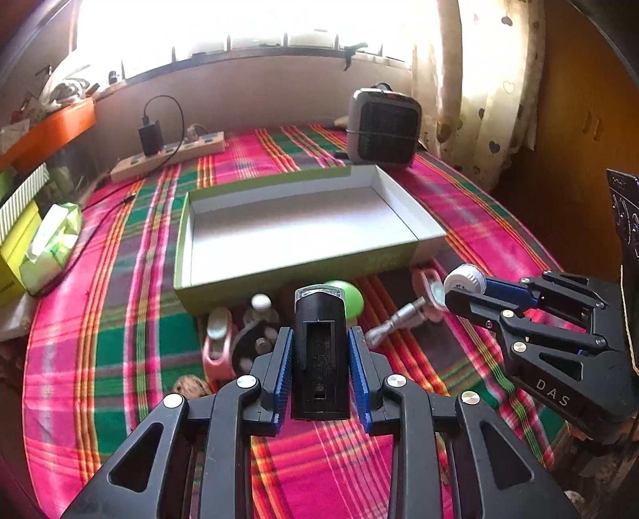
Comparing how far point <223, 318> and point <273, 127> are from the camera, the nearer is point <223, 318>.
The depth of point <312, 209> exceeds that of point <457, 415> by 8.7 inches.
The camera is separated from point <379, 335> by 6.7 inches.
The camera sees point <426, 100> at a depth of 18.7 inches.
